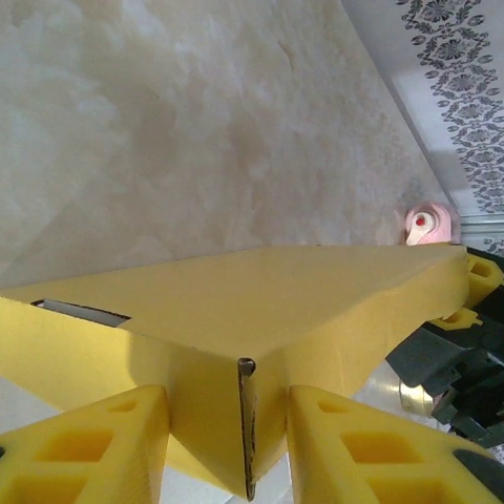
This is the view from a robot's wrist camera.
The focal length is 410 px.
Question: Straight-line distance, gripper fingertips to the paper box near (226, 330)?
(A) 2.5 in
(B) 1.3 in
(C) 0.7 in
Answer: C

